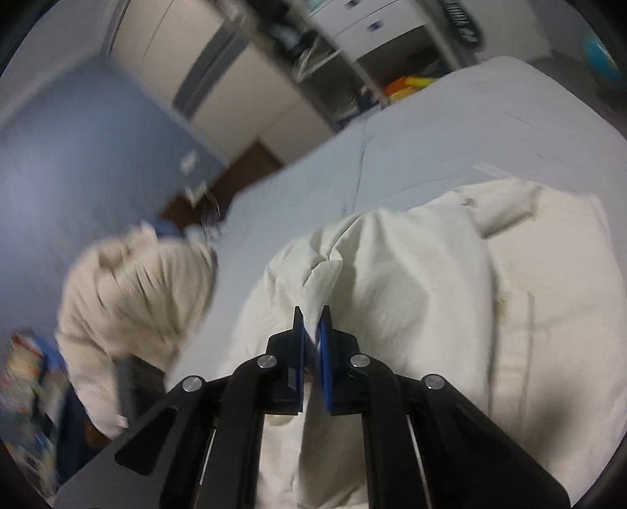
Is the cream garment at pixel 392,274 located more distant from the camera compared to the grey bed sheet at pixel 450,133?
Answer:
no
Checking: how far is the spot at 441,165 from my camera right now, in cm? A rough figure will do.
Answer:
37 centimeters
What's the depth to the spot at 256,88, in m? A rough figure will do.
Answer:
1.23 meters
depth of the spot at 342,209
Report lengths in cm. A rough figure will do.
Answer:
52 centimeters
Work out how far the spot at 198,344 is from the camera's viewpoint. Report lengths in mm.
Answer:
624 millimeters
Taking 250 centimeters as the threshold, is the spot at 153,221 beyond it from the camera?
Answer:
no
